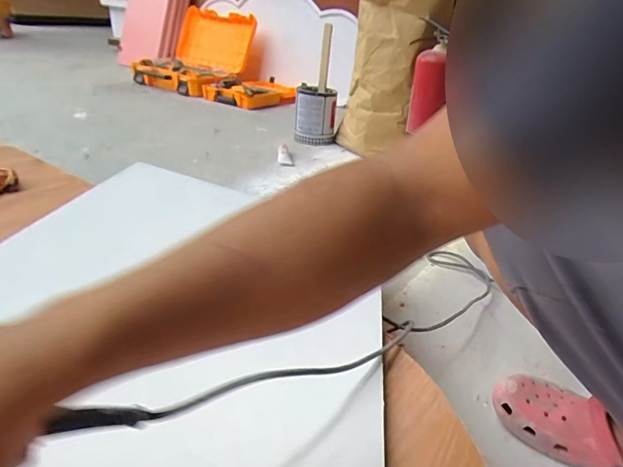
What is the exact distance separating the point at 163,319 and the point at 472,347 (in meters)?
0.626

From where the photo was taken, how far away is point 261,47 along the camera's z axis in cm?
268.4

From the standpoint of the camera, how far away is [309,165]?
150.3 centimetres

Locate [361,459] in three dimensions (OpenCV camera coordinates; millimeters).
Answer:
(46, 206, 393)

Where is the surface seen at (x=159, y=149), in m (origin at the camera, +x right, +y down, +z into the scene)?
(-0.516, -0.289, 1.537)

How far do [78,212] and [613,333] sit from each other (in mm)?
664

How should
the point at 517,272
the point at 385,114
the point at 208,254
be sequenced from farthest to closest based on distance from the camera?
the point at 385,114, the point at 517,272, the point at 208,254

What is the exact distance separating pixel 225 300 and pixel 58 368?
7.4 centimetres

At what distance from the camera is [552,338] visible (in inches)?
17.12

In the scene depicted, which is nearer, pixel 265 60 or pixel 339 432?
pixel 339 432

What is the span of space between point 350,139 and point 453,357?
1.109 m

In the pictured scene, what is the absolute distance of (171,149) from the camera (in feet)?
5.029

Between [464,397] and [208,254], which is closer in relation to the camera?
[208,254]

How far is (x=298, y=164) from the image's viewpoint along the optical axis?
1.470 meters

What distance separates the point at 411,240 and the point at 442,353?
19.01 inches

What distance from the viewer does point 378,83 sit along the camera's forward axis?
1.434 meters

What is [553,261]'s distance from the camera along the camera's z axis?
0.390 metres

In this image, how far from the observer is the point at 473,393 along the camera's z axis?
0.612 m

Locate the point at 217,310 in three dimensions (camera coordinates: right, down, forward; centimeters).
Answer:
(-4.7, 3.9, 22.4)

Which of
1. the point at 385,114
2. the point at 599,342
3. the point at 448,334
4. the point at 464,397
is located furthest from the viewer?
the point at 385,114

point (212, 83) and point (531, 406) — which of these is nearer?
point (531, 406)

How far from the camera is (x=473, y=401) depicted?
60.1cm

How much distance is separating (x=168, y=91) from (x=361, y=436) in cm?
250.1
